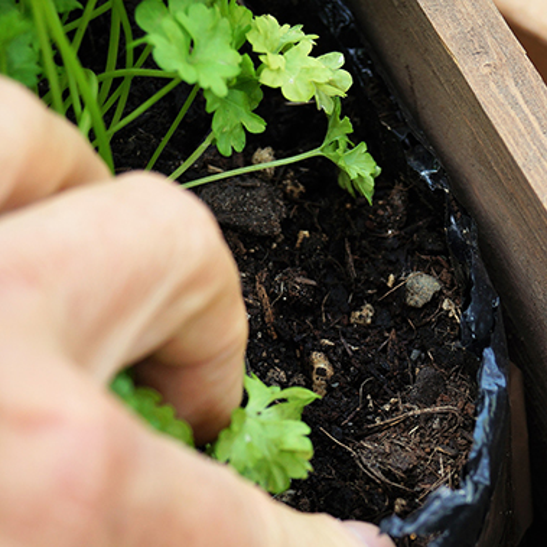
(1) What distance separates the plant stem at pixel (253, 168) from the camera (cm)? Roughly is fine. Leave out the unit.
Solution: 30
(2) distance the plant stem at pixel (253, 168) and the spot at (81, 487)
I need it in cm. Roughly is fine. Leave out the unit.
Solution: 14
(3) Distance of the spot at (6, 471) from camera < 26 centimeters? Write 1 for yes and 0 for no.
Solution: 1
